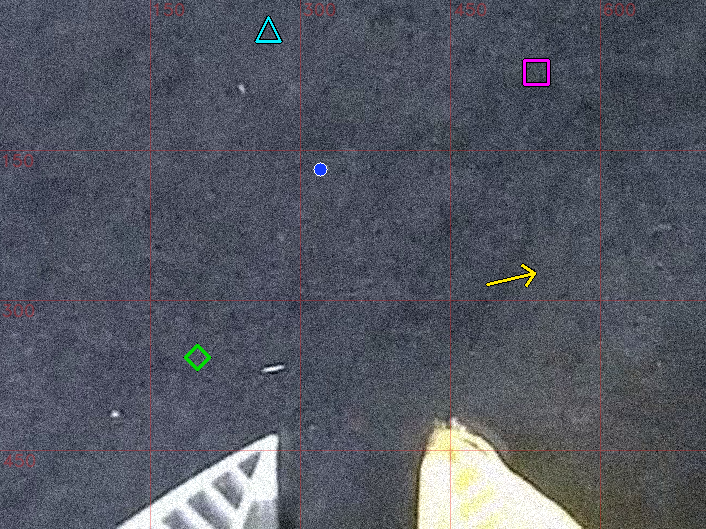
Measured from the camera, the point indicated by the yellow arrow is fourteen centimetres away.
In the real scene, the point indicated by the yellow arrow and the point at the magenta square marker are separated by three centimetres, point to point.
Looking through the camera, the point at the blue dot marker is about fifteen centimetres away.
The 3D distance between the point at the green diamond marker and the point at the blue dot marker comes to three centimetres.
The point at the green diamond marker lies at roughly fourteen centimetres from the camera.
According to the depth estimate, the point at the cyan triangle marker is sixteen centimetres from the camera.
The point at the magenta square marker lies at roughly fifteen centimetres from the camera.
